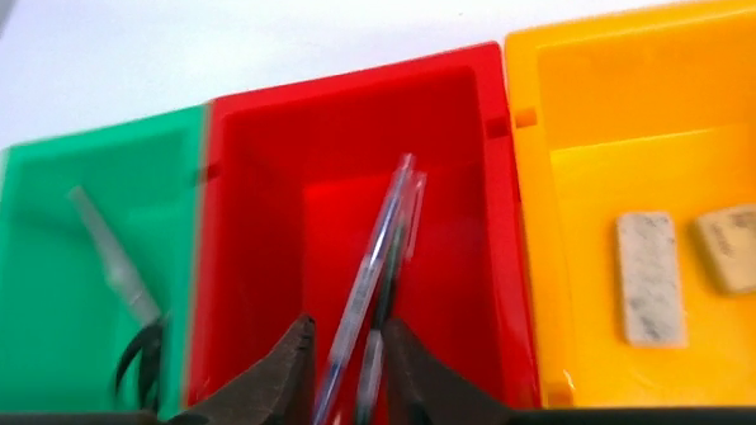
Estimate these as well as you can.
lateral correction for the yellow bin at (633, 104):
right by 4 inches
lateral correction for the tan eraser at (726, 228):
right by 6 inches
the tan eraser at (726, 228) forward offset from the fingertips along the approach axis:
2 inches
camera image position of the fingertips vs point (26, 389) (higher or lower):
higher
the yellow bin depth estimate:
8 inches
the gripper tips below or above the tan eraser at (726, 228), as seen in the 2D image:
below
